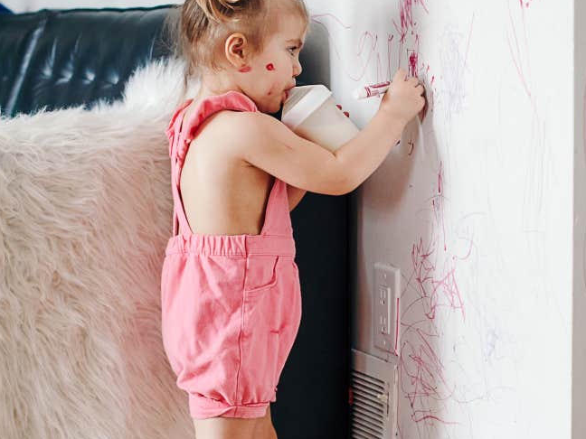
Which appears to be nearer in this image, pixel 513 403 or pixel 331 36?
pixel 513 403

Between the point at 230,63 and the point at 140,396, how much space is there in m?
0.45

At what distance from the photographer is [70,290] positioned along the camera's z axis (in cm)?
146

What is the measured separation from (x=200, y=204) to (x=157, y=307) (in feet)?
0.59

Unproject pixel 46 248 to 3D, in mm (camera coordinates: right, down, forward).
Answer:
(-317, 38, 1445)

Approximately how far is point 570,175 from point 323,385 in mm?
584

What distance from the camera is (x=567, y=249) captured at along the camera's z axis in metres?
1.18

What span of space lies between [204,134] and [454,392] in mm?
455

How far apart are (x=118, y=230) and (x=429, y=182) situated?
0.41 metres

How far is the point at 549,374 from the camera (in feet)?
4.01

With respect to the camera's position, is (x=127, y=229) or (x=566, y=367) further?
(x=127, y=229)

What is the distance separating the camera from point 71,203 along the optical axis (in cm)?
146

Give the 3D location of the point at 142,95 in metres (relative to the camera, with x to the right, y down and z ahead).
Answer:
(-0.22, -0.18, 1.63)

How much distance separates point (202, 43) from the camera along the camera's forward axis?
1.44 metres

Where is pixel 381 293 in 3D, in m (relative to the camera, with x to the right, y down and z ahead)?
(0.13, 0.11, 1.59)

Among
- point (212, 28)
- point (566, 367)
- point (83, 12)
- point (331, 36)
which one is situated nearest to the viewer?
point (566, 367)

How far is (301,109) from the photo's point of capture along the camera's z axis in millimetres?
1465

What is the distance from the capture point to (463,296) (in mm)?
1383

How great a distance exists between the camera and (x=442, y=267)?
4.69 ft

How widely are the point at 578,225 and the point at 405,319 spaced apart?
404 mm

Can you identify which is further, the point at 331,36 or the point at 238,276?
the point at 331,36

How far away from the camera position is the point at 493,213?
4.30 feet

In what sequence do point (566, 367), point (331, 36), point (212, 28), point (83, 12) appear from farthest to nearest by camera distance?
point (83, 12), point (331, 36), point (212, 28), point (566, 367)
